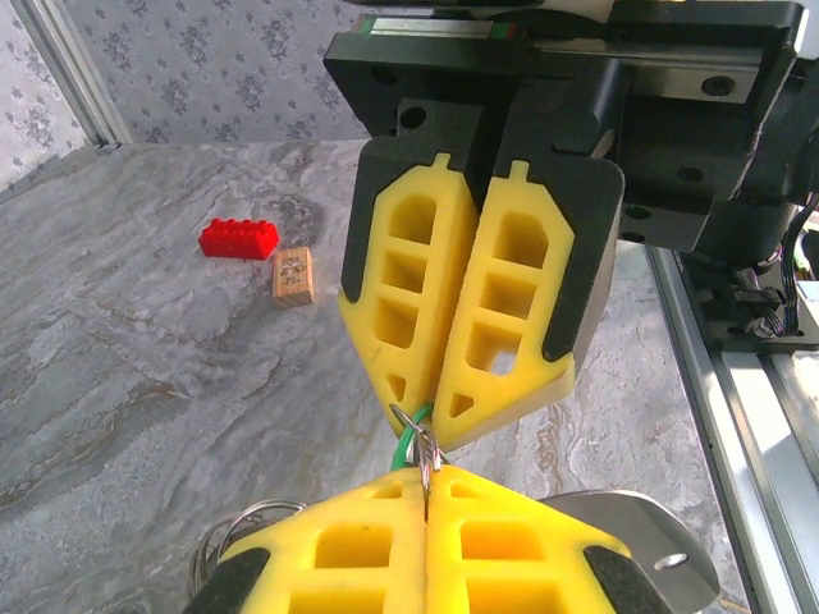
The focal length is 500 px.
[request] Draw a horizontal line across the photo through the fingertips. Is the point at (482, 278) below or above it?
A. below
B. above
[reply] B
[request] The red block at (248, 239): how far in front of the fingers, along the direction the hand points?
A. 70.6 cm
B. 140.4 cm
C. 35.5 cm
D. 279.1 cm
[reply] C
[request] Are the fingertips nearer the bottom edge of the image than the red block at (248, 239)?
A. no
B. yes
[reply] B
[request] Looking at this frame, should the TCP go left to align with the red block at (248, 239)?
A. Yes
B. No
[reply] A
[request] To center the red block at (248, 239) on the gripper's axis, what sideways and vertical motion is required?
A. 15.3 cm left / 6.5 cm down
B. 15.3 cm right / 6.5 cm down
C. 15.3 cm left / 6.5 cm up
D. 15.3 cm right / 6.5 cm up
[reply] A
